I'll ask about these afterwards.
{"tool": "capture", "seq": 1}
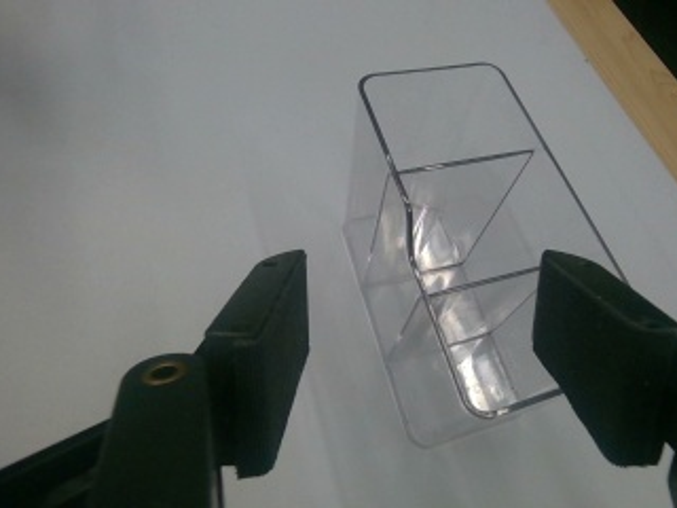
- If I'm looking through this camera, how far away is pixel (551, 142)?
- 310 millimeters
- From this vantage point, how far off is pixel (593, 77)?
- 348 millimeters
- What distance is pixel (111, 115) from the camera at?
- 287 millimeters
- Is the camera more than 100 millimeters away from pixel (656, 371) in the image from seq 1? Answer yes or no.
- no
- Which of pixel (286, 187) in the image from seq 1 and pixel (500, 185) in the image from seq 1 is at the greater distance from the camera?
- pixel (286, 187) in the image from seq 1
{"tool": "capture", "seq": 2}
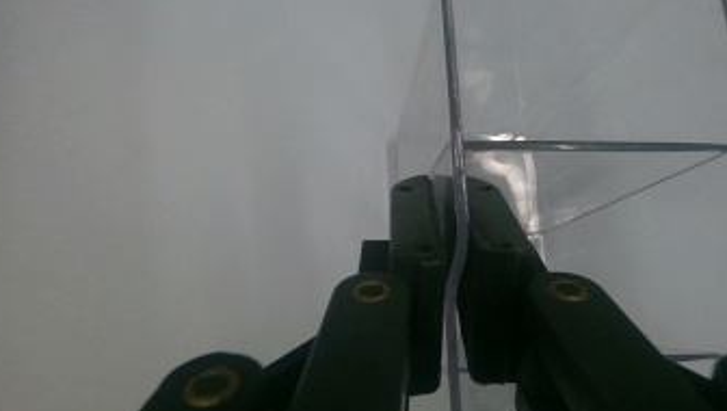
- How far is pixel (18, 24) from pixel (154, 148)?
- 75 millimeters
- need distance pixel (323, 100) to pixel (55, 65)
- 104 millimeters
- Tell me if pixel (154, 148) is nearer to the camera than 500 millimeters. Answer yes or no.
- yes
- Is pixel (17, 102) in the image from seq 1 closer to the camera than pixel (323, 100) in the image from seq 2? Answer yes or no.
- no
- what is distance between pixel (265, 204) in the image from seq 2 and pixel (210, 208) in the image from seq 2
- 20 millimeters
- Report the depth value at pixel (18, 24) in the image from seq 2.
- 188 millimeters
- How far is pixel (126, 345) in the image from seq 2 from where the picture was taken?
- 164 millimeters
